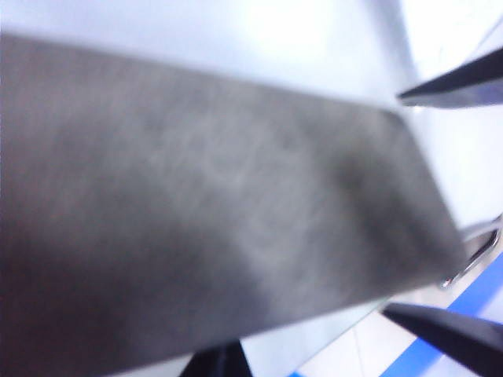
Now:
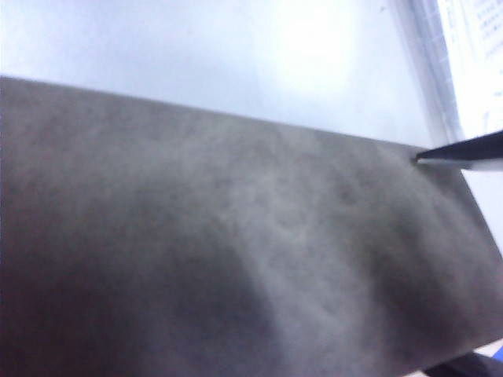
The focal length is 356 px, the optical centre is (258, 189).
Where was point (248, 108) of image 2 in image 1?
[185, 53]
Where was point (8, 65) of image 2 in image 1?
out of view
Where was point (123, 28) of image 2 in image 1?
out of view
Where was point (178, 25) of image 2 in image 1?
out of view
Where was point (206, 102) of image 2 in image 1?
[138, 47]
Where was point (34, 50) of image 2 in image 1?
out of view
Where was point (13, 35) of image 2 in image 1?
out of view
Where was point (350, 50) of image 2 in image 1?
out of view
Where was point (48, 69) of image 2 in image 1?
out of view
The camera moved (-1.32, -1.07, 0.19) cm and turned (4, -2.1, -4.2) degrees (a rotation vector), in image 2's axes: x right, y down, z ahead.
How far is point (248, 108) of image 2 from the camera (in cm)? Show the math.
Match in image 1: (185, 53)
Lens distortion: small
With the camera's turn undone = (185, 53) rotated by (-4, 2.1, 4.2) degrees = (209, 77)
Shift in x = 209 - 248 = -39 px
Pixels from centre = 209 - 258 = -49 px
Depth = (focal length * move right - pixels from centre * move ahead) / shift = (356 * (-1.32) - (-49) * 0.19) / (-39) = (-469.92 - (-9.31)) / (-39) = -460.61 / (-39) = 11.8 cm
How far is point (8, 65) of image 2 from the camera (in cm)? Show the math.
Match in image 1: out of view, so can't triangulate
Depth by eye ~ 8.5 cm
